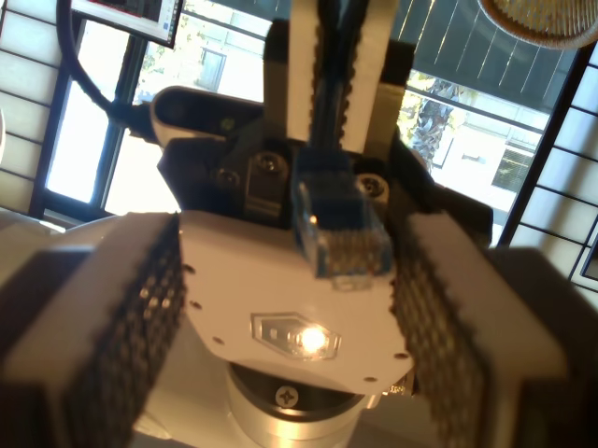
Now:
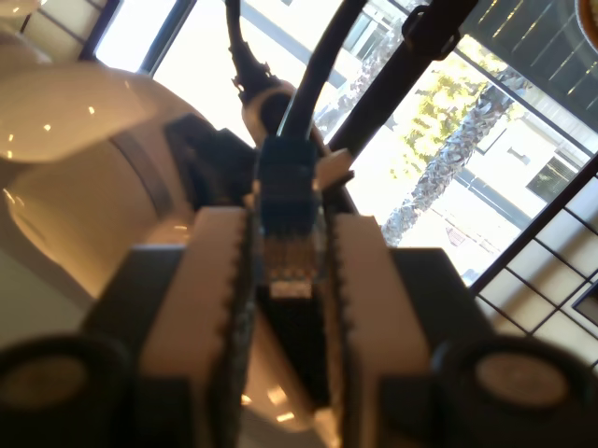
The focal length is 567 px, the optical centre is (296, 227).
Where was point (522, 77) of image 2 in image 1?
[452, 83]
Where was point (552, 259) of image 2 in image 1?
[544, 236]
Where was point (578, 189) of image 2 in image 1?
[543, 164]
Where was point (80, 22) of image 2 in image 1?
[26, 163]
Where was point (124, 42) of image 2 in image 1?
[72, 168]
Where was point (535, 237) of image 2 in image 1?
[520, 222]
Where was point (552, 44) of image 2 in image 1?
[469, 45]
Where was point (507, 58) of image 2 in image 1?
[433, 70]
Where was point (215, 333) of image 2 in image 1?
on the gripper
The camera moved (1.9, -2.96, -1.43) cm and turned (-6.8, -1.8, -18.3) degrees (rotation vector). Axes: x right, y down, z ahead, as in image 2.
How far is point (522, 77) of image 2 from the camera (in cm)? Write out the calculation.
Match in image 1: (452, 83)
Lens distortion: small
With the camera's turn undone = (452, 83) rotated by (6.8, 1.8, 18.3) degrees = (527, 71)
Disparity in y = 71 - 77 = -6 px, too small to triangulate
Depth: about 242.0 cm
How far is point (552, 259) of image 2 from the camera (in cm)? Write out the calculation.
Match in image 1: (544, 236)
Lens distortion: small
With the camera's turn undone = (544, 236) rotated by (6.8, 1.8, 18.3) degrees = (560, 251)
Disparity in x = 560 - 552 = 8 px, too small to triangulate
Depth: about 214.3 cm
